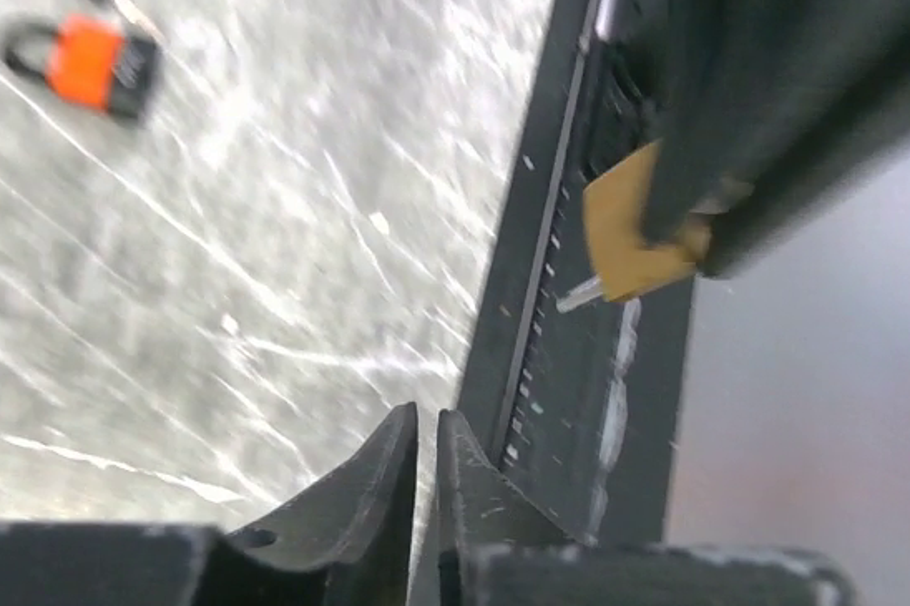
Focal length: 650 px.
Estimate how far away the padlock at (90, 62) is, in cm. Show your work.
Real span ~ 7.9 cm
Endpoints: (5, 34), (153, 83)
Span in the image = sqrt((153 - 5)**2 + (83 - 34)**2) = 156 px
Depth = focal length * real span / span in the image = 650 * 7.9 / 156 = 32.9 cm
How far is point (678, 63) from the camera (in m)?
0.15
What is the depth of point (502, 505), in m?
0.09
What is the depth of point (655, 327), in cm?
44.2
